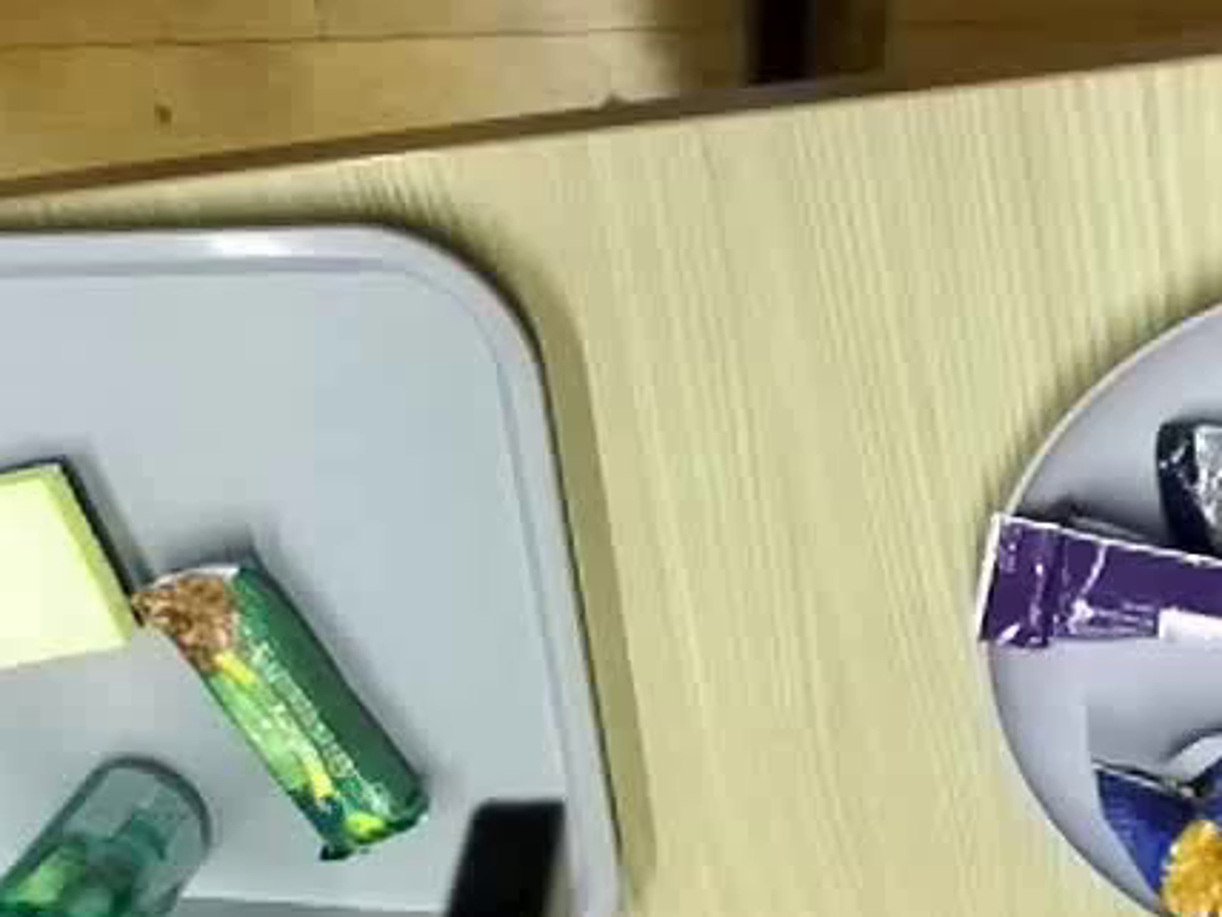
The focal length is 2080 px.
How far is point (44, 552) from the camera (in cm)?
74.8
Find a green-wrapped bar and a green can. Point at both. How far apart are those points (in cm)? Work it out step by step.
Green-wrapped bar: pixel (224, 612), depth ≈ 74.0 cm
Green can: pixel (98, 878), depth ≈ 76.0 cm
Difference in the image plane ≈ 10.9 cm
Depth difference = 76.0 − 74.0 = 2.0 cm
Straight-line distance = √(difference in the image plane² + depth difference²) = √(10.9² + 2.0²) = 11.1 cm
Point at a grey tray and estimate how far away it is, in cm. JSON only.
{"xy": [275, 384], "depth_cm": 71.3}
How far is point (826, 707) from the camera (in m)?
0.732
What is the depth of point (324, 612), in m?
0.758
